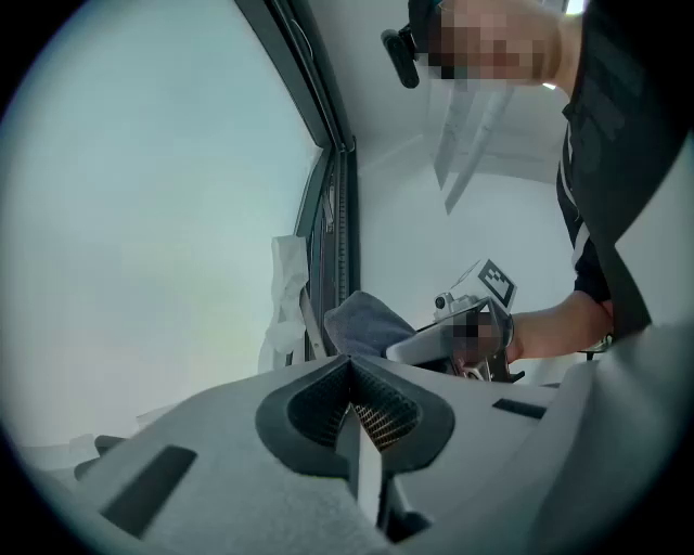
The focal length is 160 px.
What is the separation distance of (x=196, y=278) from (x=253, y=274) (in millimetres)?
117

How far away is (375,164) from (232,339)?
2.100 feet

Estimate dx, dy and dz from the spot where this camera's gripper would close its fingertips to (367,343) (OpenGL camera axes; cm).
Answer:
(1.1, -1.5, -4.7)

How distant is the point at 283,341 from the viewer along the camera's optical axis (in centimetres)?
32.5

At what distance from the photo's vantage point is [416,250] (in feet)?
1.359

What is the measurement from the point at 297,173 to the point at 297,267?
0.855ft

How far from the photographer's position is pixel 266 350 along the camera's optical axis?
0.352 meters

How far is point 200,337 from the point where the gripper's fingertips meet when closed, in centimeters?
26.7

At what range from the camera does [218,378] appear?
8.95 inches

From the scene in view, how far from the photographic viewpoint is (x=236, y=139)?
0.205 m

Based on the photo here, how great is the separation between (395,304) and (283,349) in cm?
28.6

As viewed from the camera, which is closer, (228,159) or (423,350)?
(423,350)

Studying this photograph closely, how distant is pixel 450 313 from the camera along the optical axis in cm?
18.6

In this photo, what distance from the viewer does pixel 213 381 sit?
0.708 feet

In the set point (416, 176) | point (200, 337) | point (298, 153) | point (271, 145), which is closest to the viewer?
point (200, 337)

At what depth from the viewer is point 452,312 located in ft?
0.598

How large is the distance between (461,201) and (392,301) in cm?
36.4

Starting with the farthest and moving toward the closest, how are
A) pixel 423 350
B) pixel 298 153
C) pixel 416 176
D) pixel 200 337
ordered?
pixel 416 176
pixel 298 153
pixel 200 337
pixel 423 350

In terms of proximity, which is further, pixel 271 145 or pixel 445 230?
pixel 445 230

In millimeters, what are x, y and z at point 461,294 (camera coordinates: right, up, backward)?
(139, -23, -178)

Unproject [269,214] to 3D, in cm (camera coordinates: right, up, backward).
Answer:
(-17.3, 13.6, -32.9)

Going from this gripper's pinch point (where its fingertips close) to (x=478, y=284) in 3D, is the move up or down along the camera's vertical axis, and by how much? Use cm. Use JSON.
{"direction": "up", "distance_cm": 4.3}

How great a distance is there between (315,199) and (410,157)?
0.361m

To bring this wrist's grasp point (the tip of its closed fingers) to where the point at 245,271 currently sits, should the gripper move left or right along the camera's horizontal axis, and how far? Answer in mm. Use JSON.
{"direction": "left", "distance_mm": 207}

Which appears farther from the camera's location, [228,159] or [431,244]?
[431,244]

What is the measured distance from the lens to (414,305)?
0.392 m

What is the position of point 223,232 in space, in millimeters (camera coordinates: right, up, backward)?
(-209, 73, -233)
